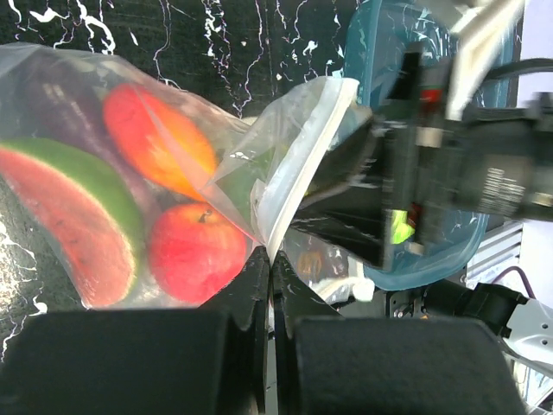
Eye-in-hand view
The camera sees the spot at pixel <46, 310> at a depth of 0.283m.
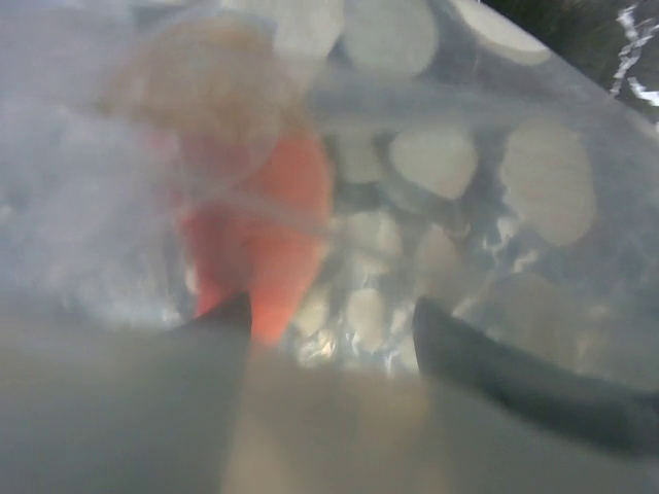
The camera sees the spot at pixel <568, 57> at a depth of 0.120m.
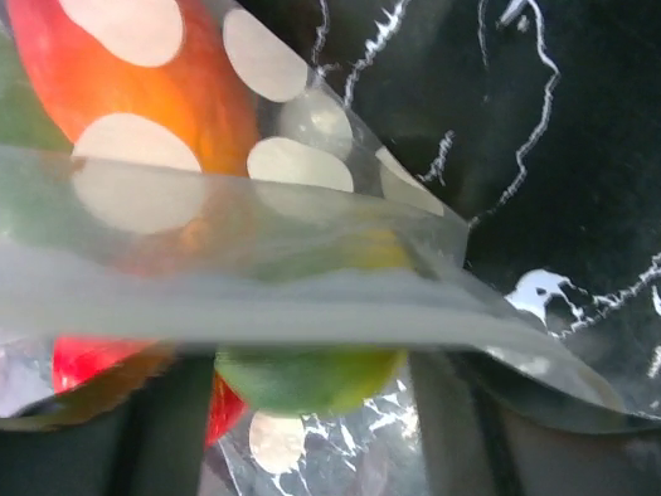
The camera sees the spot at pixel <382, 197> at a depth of 0.158m.
